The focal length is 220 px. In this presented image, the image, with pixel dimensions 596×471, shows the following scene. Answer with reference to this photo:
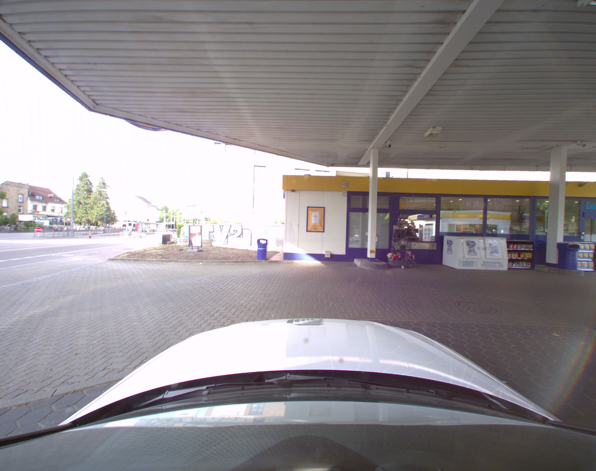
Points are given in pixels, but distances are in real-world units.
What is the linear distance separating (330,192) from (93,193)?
8061cm

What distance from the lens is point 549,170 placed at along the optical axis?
27.7 feet

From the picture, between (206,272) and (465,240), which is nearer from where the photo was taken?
(206,272)

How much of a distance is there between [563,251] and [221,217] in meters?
38.8

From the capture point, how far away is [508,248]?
8607 mm

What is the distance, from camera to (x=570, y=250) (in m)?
7.74

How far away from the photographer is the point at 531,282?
21.6 ft

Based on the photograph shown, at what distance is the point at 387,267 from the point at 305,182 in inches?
180

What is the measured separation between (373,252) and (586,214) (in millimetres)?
8925

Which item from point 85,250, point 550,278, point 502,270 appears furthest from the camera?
point 85,250

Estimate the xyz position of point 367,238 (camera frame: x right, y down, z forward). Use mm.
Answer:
(2717, 192, 9347)

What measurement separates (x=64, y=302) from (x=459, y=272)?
36.5 feet

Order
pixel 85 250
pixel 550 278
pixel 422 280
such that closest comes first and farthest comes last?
1. pixel 422 280
2. pixel 550 278
3. pixel 85 250

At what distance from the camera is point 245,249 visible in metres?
16.1

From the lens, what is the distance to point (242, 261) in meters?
9.47

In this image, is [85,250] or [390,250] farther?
[85,250]

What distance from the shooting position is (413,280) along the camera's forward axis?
6556 mm

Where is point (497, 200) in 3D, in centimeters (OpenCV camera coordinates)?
(895, -152, 1022)

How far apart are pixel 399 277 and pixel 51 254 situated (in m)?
19.7

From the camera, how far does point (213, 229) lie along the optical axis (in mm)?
18698

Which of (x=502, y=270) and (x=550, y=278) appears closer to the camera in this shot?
(x=550, y=278)

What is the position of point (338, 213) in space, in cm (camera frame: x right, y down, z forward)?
(151, -87, 935)

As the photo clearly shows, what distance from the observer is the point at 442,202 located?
11.2 m
